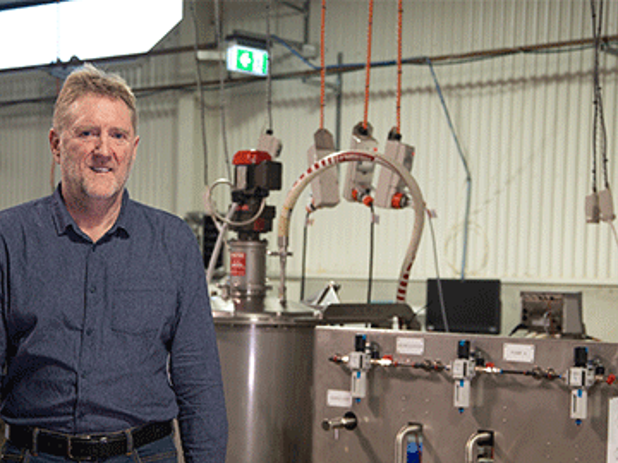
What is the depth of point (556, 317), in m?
5.207
